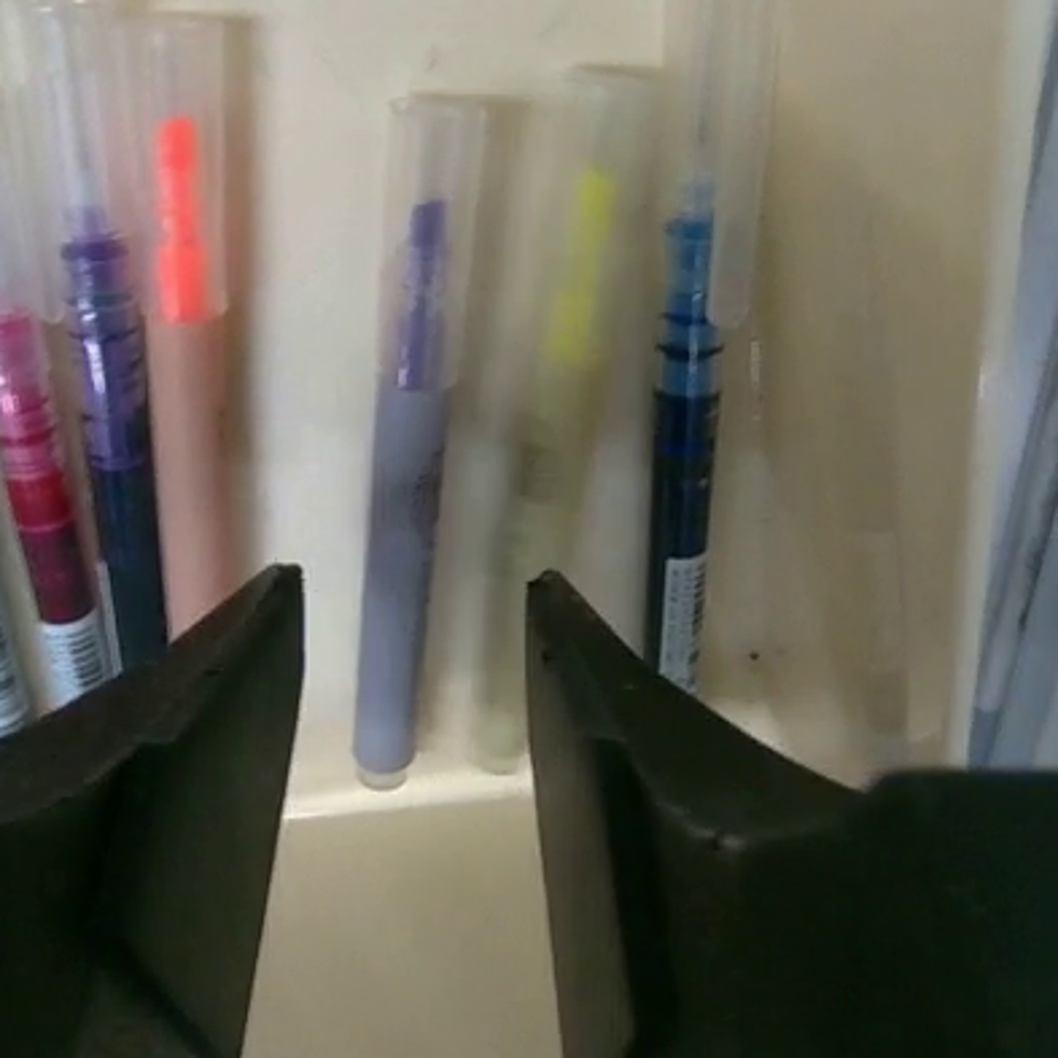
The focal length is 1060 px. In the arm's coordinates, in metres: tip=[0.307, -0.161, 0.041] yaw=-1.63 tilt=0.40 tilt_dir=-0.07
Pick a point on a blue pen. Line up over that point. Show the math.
Blue pen: at (717, 6)
Going straight down, the gripper lands at: (414, 522)
Gap right in the picture ≈ 0.039 m
Gap up in the picture ≈ 0.075 m
Picture right, in the arm's axes = (cos(yaw), sin(yaw)) = (cos(-1.63), sin(-1.63)) = (-0.059, -0.998)
Picture up, in the arm's axes = (-sin(yaw), cos(yaw)) = (0.998, -0.059)
Move = gap right * picture right + gap up * picture up = 0.039 * (-0.059, -0.998) + 0.075 * (0.998, -0.059) = (0.073, -0.043) m
New position = tip + move = (0.307, -0.161) + (0.073, -0.043) = (0.380, -0.204) m
Length of the move = sqrt(0.073^2 + (-0.043)^2) = 0.085 m
Lined up to begin with (within 0.02 m)? 0.085 >= 0.02, so no
